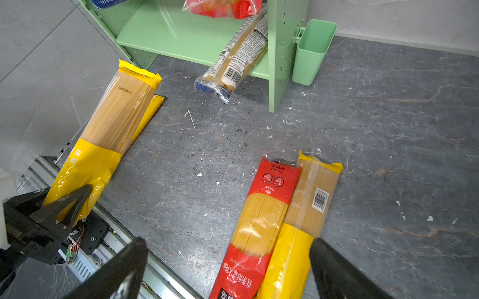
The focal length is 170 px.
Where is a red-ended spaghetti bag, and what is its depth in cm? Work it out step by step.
Location: (262, 220)
Endpoints: (236, 225), (277, 241)
Apparent size = sqrt((277 - 236)**2 + (241 - 225)**2) = 44 px
Actual size ~ 8.1 cm
Distance = focal length * actual size / apparent size = 170 * 8.1 / 44 = 31.3 cm
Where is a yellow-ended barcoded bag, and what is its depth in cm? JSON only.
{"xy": [311, 207], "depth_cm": 31.5}
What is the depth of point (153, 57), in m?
0.62
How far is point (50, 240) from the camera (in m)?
0.24
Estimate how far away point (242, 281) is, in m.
0.29
